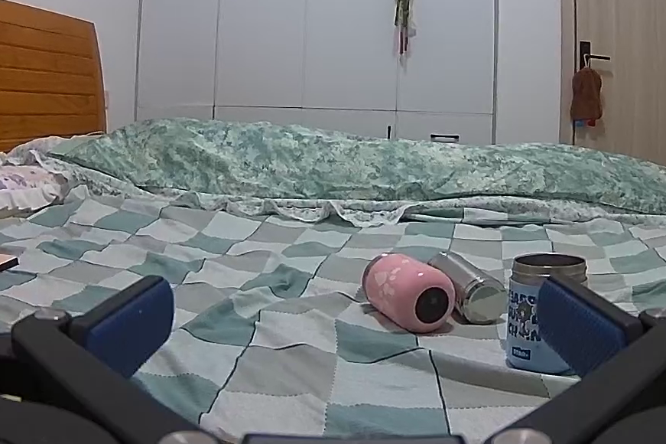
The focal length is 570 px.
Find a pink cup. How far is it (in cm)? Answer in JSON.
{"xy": [412, 292], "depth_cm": 63.7}
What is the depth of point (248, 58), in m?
2.584
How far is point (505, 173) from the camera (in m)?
1.317
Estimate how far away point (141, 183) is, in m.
1.374
